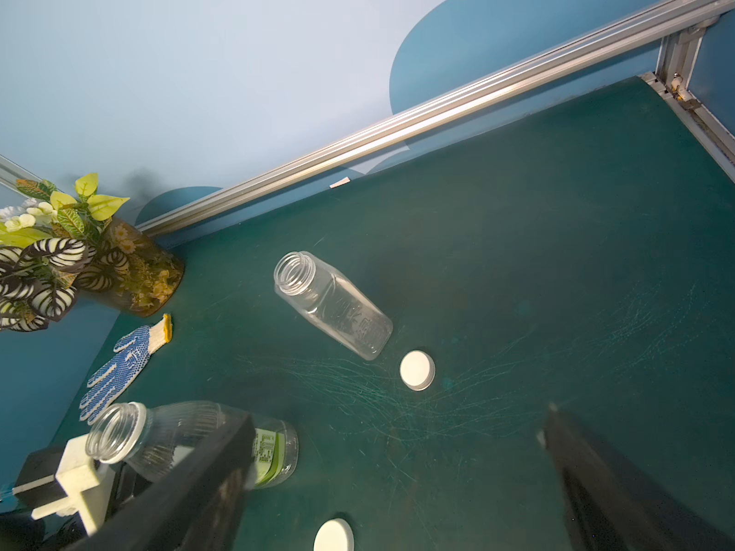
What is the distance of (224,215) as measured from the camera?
75.5 centimetres

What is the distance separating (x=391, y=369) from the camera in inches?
15.33

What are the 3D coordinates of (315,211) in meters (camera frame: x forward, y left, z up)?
(0.640, 0.103, 0.125)

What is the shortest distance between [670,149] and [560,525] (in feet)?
1.35

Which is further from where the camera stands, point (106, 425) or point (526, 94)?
point (526, 94)

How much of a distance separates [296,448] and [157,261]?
540mm

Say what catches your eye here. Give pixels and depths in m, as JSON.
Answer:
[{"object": "square bottle", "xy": [335, 305], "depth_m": 0.322}]

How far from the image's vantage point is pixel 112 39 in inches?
18.75

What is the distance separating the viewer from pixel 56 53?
50.8cm

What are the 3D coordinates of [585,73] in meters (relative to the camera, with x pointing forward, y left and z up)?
(0.419, -0.327, 0.282)

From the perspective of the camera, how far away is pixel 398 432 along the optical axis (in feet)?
1.15

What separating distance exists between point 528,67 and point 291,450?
22.29 inches

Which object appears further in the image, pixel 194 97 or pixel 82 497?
pixel 194 97

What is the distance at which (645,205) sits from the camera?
1.070 ft

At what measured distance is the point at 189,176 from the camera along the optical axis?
695mm

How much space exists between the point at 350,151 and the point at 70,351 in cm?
73.9

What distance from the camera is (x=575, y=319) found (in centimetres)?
31.1
